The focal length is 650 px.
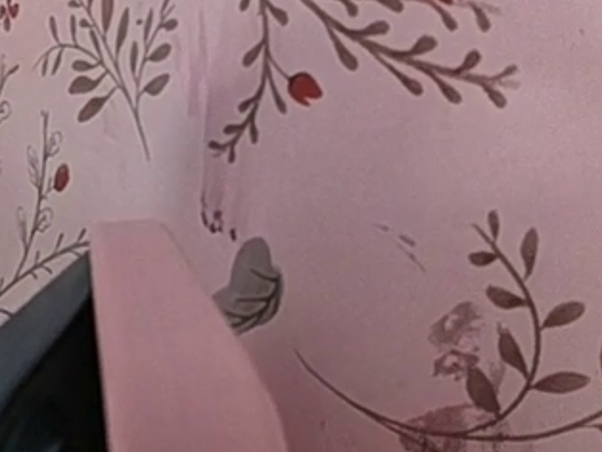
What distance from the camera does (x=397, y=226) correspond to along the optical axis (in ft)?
0.302

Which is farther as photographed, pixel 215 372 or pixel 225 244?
pixel 225 244

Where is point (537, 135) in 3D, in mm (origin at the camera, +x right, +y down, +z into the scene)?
(30, -12, 78)

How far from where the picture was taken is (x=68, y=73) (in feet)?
0.472

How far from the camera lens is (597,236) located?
0.243 feet

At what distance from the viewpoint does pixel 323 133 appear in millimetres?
99

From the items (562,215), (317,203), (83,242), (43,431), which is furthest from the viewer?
(83,242)

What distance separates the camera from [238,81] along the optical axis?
0.110m

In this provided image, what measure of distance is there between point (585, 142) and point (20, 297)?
0.487 feet

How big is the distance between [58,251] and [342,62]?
9.2cm

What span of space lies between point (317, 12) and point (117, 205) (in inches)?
2.45

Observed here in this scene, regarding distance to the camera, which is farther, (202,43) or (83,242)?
(83,242)

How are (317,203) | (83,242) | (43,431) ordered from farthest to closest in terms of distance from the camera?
(83,242) → (317,203) → (43,431)

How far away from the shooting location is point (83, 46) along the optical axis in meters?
0.139

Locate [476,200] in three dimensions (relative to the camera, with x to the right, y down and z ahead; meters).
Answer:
(0.023, -0.004, 0.084)

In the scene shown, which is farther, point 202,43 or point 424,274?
point 202,43

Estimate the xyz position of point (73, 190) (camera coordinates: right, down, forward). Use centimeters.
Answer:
(-5.2, -0.9, 14.5)

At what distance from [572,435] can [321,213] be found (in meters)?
0.049

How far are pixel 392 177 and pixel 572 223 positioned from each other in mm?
27

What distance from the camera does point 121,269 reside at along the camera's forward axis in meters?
0.070

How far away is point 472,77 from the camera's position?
83mm

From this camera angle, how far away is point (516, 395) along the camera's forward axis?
82 mm

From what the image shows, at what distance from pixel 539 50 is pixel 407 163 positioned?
2.4cm
